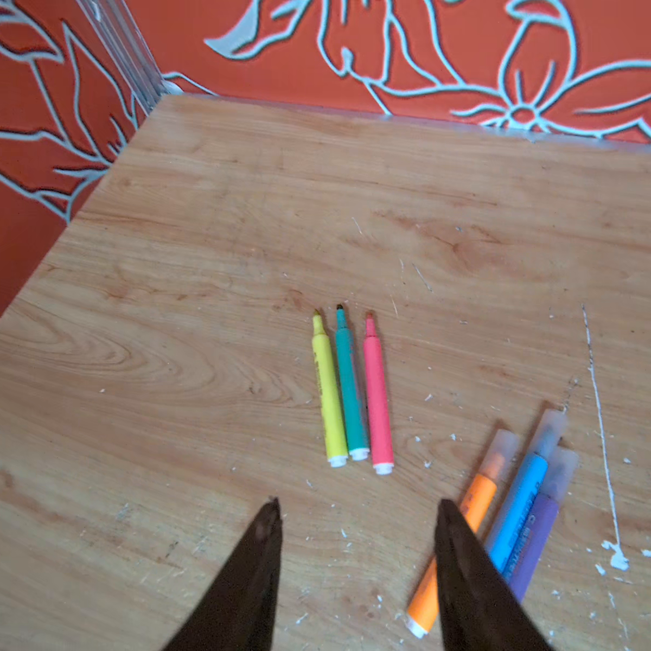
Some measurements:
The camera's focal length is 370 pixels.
Looking through the camera, which side of the pink pen seen at column 382, row 453 does the purple pen seen at column 563, row 459 sit on, right or left? -> right
Taking error as where the robot ended minus where it should be, in image x increasing rightward: if it should be at the purple pen seen at column 563, row 459 but ended at the yellow pen seen at column 320, row 342, is the error positive or negative? -> negative
Which has fewer pixel columns between it and the image's right edge: the orange pen seen at column 422, row 613 or the yellow pen seen at column 320, row 342? -> the orange pen
